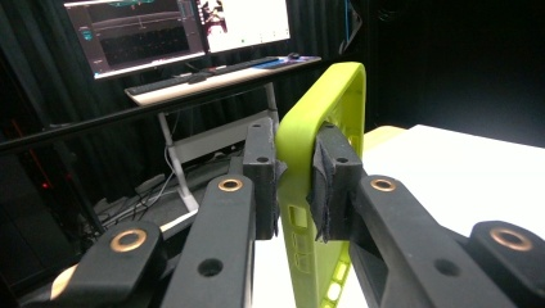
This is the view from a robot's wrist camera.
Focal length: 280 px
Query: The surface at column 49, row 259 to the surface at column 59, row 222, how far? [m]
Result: 0.161 m
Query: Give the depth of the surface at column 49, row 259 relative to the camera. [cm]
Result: 122.2 cm
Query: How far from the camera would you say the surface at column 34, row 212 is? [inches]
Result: 45.2 in
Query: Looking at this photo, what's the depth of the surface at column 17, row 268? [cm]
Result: 116.0 cm
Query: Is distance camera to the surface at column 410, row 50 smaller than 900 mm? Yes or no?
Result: No
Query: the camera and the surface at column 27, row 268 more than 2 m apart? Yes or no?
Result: No
